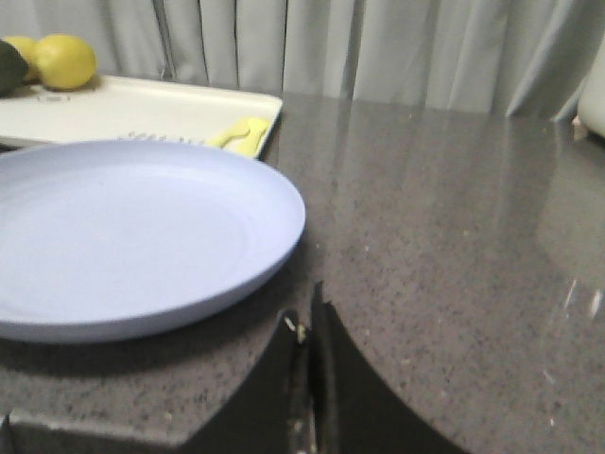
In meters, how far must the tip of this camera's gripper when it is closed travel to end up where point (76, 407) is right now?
0.124

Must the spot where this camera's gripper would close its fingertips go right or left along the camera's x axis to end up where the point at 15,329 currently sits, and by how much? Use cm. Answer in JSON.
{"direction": "left", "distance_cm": 11.5}

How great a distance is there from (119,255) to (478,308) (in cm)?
21.5

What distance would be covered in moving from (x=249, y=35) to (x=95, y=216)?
481mm

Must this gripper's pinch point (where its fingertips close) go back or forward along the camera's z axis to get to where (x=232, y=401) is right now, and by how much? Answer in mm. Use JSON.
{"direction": "back", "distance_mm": 41}

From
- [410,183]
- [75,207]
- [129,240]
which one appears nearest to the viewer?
[129,240]

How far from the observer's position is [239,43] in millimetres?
719

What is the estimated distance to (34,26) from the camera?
74.1 cm

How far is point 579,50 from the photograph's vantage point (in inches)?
26.64

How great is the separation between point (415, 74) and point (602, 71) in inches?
9.47

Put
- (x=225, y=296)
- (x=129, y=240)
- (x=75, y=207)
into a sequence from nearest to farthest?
(x=225, y=296) → (x=129, y=240) → (x=75, y=207)

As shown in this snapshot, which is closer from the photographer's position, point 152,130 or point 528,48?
point 152,130

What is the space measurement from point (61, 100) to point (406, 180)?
0.416 m

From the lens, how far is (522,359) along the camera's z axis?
0.236 metres

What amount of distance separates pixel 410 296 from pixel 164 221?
171 millimetres

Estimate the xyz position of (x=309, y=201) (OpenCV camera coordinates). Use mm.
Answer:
(8, -12, 381)

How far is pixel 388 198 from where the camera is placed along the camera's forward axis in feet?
1.316

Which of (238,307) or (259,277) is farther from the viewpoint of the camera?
(238,307)

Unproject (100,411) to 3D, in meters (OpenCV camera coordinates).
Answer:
(-0.079, 0.078, 0.186)

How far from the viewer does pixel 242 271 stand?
27.0 centimetres

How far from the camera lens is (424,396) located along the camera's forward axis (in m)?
0.208

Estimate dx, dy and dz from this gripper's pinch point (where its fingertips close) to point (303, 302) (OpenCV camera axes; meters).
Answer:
(0.000, 0.016, 0.145)

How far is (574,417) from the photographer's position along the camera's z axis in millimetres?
205

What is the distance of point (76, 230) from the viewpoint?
0.303 meters

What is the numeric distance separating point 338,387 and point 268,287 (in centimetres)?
19.5

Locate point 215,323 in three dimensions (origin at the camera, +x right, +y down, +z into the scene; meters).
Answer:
(-0.043, 0.055, 0.238)

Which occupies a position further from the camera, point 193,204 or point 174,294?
point 193,204
